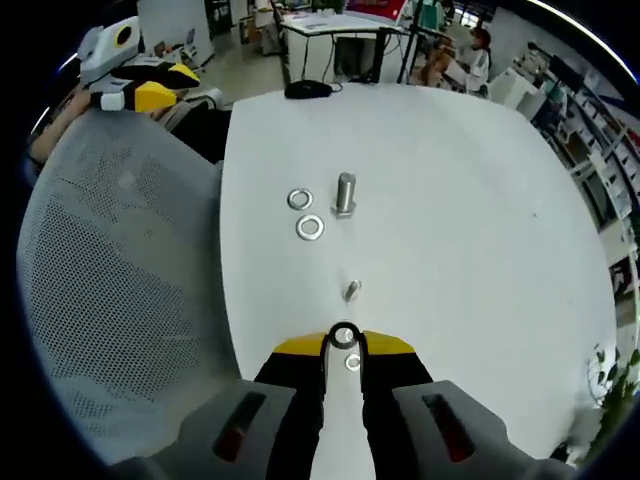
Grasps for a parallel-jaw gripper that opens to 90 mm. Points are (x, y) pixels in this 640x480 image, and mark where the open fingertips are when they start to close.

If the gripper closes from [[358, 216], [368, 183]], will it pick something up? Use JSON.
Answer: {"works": false, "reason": "slips"}

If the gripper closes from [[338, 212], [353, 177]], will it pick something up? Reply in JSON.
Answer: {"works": true}

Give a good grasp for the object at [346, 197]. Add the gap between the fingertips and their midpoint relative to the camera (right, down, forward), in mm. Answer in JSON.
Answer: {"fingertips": [[321, 196], [368, 194]], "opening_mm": 57, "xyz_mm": [14, -56, 252]}

